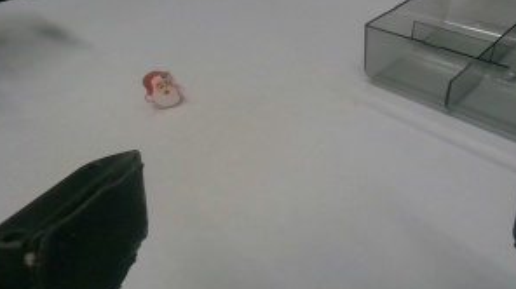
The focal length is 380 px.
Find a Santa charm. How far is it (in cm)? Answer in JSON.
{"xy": [164, 94], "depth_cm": 26.0}
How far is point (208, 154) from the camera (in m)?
0.227
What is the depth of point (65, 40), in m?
0.365
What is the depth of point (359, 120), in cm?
24.1
